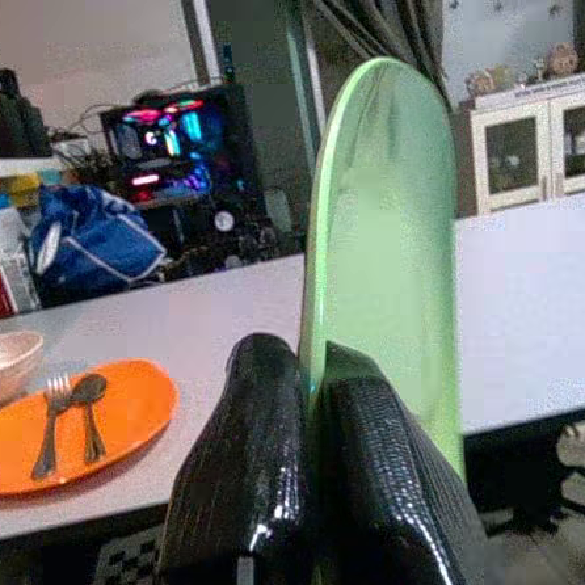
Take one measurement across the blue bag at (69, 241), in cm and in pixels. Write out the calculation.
Real size ≈ 25.1 cm
Endpoints: (27, 251), (146, 224)
Apparent size = √((146 - 27)² + (251 - 224)²) = 122 px
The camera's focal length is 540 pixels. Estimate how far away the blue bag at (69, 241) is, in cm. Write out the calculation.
Distance from the camera = focal length × real size / apparent size = 540 × 25.1 / 122 = 111.1 cm
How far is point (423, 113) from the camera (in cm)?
16.6
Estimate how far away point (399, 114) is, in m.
0.16
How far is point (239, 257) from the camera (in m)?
1.30
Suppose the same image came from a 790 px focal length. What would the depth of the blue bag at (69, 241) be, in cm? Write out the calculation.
Distance from the camera = focal length × real size / apparent size = 790 × 25.1 / 122 = 162.5 cm
